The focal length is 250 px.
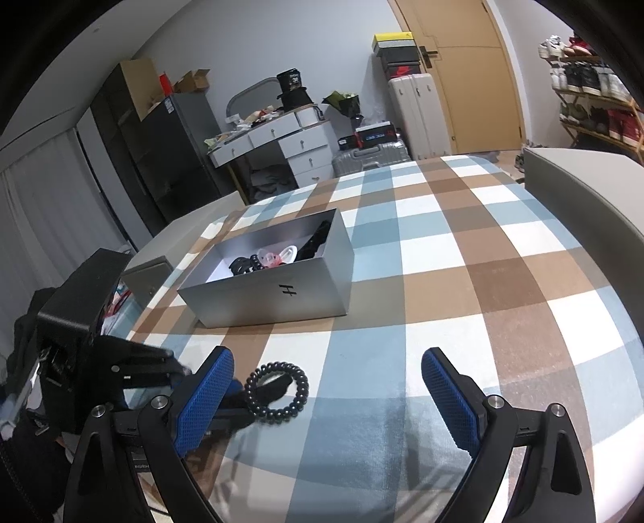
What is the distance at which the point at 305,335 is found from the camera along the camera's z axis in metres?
0.215

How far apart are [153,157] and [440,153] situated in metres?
2.430

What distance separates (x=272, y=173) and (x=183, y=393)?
6.934 ft

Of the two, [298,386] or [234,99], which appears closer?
[298,386]

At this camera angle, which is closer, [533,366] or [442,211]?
[533,366]

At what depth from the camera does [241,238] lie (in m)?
0.293

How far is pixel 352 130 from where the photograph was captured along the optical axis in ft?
5.529

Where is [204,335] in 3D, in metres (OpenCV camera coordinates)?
(-0.149, 0.067, 0.264)

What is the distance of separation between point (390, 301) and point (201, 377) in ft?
0.546

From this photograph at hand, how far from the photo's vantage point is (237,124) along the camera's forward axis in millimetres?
1558

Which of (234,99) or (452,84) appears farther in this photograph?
(234,99)

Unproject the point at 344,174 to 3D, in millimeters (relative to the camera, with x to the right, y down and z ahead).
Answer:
(92, -641, 1416)

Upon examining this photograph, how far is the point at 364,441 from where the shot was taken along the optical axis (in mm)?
127

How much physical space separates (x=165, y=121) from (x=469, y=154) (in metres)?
2.636

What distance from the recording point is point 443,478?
0.299ft

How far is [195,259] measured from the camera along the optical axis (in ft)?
1.618

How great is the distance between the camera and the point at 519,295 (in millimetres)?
161
